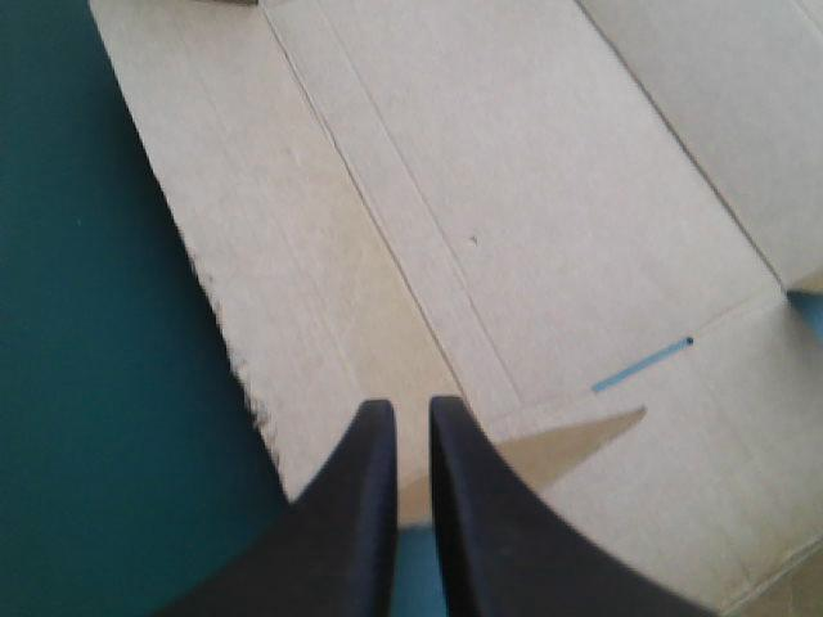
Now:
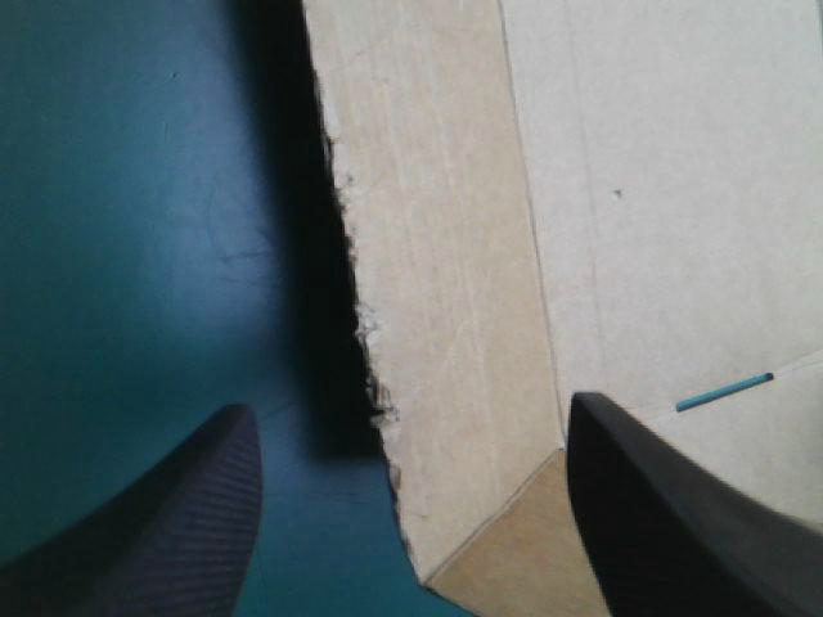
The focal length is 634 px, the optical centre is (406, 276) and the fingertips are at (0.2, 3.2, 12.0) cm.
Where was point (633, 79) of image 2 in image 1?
[459, 160]
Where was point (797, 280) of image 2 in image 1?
[683, 252]
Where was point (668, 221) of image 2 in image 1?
[526, 245]
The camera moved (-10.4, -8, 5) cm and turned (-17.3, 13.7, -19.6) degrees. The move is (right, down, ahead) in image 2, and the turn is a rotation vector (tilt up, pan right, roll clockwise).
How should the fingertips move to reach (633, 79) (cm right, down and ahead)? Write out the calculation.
Same point in image 1: (459, 160)
Lens distortion: small
Without the rotation = (459, 160) rotated by (17.3, -13.7, 19.6) degrees = (381, -52)
Disparity in x = 381 - 633 = -252 px
Pixels from centre = 381 - 406 = -25 px
Depth = (focal length × move right - pixels from centre × move ahead) / disparity = (634 × (-10.4) - (-25) × 5) / (-252) = (-6593.6 - (-125)) / (-252) = -6468.6 / (-252) = 25.7 cm
Right of the camera = (x - centre x) × depth / focal length = (633 - 406) × 25.7 / 634 = 9.2 cm
Down from the camera = (y - centre y) × depth / focal length = (79 - 276) × 25.7 / 634 = -8.0 cm
From the fingertips = (right, down, depth) - fingertips = (9.2, -8.0, 25.7) - (0.2, 3.2, 12.0) = (9.0, -11.2, 13.7) cm
Between the fingers? no
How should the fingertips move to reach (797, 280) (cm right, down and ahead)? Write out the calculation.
Same point in image 1: (683, 252)
Lens distortion: small
Without the rotation = (683, 252) rotated by (17.3, -13.7, 19.6) degrees = (549, 133)
Disparity in x = 549 - 797 = -248 px
Pixels from centre = 549 - 406 = 143 px
Depth = (focal length × move right - pixels from centre × move ahead) / disparity = (634 × (-10.4) - 143 × 5) / (-248) = (-6593.6 - 715) / (-248) = -7308.6 / (-248) = 29.5 cm
Right of the camera ≈ 18.0 cm
Down from the camera ≈ 0.2 cm
From the fingertips = (right, down, depth) - fingertips = (18.0, 0.2, 29.5) - (0.2, 3.2, 12.0) = (17.8, -3.0, 17.5) cm
Between the fingers? no
